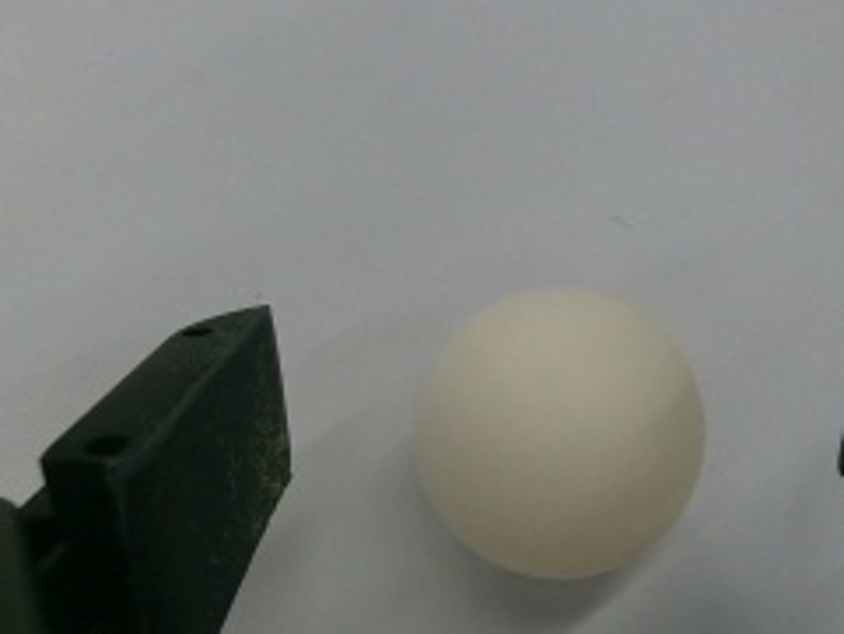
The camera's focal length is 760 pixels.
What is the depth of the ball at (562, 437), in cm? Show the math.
Real size: about 3.7 cm
Edge pixels: (562, 288), (562, 579)
Size in pixels = 579 - 288 = 291 px
Distance = focal length * real size / size in pixels = 760 * 3.7 / 291 = 9.7 cm
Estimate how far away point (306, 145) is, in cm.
13.8
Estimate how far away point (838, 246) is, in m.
0.14
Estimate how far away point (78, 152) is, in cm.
13.3
